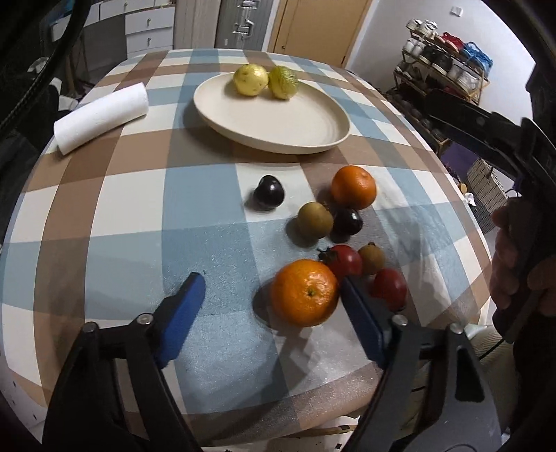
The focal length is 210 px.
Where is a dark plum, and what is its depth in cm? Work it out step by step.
Position in the image: (268, 197)
Endpoints: (261, 208), (278, 180)
Size in the image = √((278 - 261)² + (208 - 180)²) = 33 px
Real size ≈ 2.7 cm
Depth = focal length · real size / size in the image = 210 · 2.7 / 33 = 17.2 cm
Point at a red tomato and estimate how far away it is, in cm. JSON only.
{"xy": [346, 261], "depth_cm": 13.9}
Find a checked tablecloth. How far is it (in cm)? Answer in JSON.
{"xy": [104, 216], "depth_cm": 14.3}
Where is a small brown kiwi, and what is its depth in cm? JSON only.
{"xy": [372, 258], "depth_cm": 15.7}
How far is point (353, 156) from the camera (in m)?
0.26
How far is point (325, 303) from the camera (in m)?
0.12
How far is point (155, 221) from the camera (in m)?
0.15
